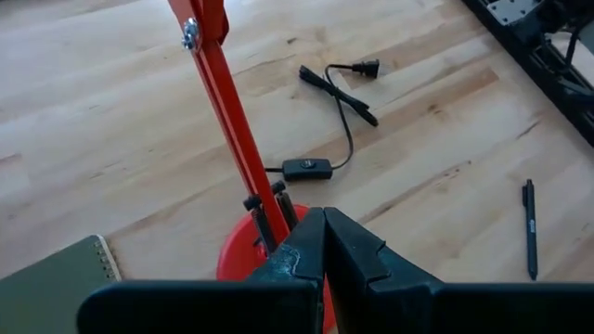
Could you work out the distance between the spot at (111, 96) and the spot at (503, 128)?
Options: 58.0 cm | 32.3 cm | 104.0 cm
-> 58.0 cm
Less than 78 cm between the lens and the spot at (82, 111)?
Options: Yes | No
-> Yes
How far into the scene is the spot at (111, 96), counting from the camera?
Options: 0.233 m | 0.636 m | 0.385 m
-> 0.385 m
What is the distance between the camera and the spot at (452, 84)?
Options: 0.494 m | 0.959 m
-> 0.494 m
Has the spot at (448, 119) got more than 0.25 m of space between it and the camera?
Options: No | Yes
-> Yes
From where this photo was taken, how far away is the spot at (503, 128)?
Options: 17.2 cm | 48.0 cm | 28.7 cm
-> 48.0 cm
